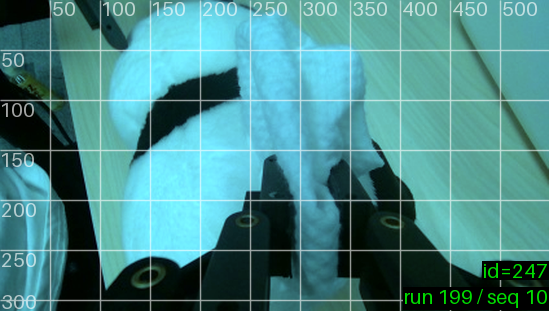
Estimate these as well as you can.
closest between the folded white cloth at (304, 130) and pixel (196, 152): The folded white cloth at (304, 130).
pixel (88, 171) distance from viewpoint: 26 cm.
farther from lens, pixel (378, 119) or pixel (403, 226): Pixel (378, 119).
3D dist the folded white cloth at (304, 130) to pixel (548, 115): 24 cm.
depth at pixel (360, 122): 11 cm.
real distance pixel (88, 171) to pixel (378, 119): 27 cm.
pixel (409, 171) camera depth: 24 cm.
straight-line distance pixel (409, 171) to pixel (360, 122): 15 cm.
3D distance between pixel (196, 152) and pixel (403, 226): 9 cm.
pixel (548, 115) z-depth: 21 cm.
